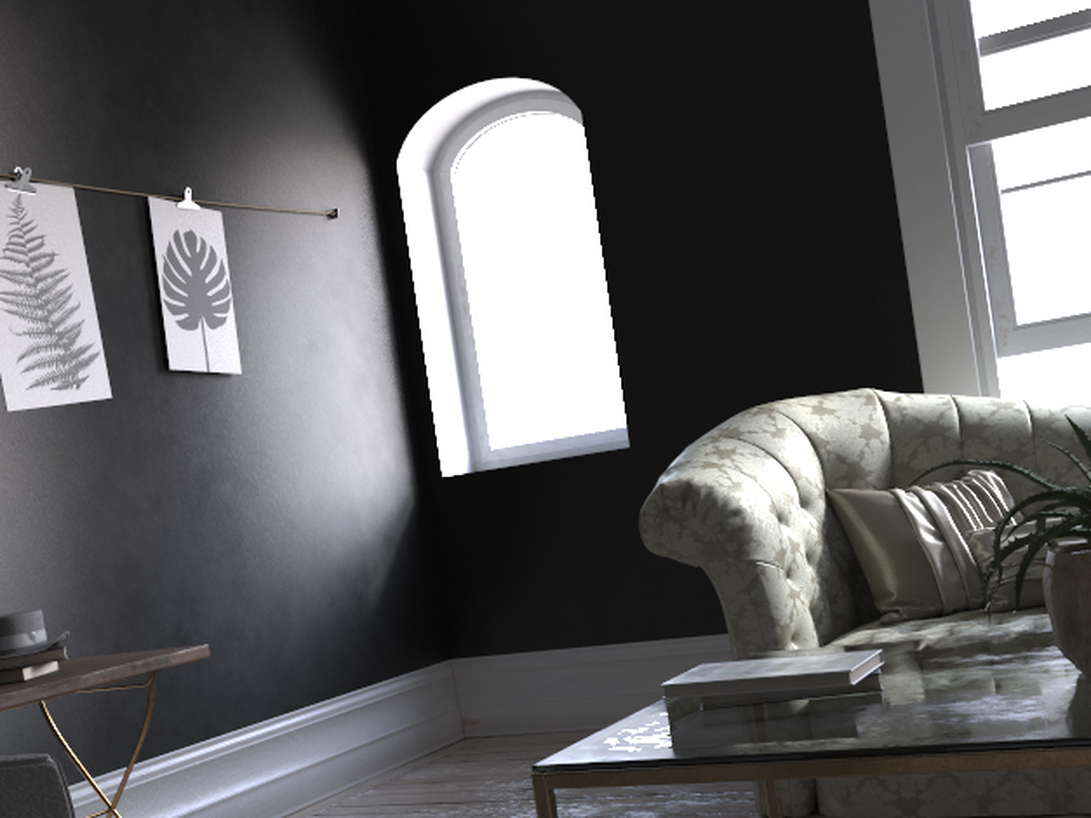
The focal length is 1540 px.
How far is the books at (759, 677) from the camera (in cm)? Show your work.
Edge pixels: (663, 690), (880, 666)
True size ≈ 35.5 cm
Apparent size = sqrt((880 - 663)^2 + (690 - 666)^2) = 218 px
Depth = focal length * true size / apparent size = 1540 * 35.5 / 218 = 250.8 cm
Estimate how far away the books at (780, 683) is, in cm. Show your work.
Edge pixels: (683, 689), (879, 670)
True size ≈ 32.5 cm
Apparent size = sqrt((879 - 683)^2 + (689 - 670)^2) = 197 px
Depth = focal length * true size / apparent size = 1540 * 32.5 / 197 = 254.1 cm
